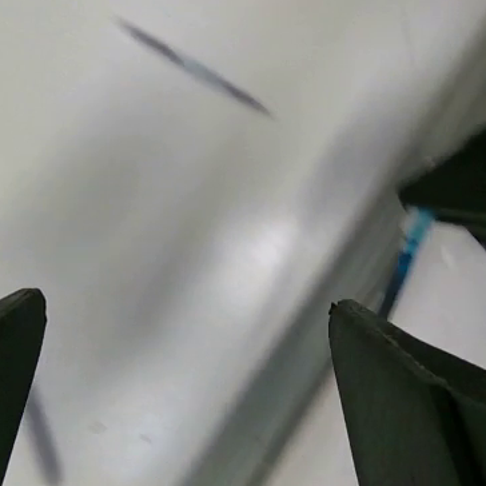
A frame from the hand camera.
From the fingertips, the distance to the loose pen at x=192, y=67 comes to 13 inches.
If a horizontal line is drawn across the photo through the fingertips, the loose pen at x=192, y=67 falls above it.
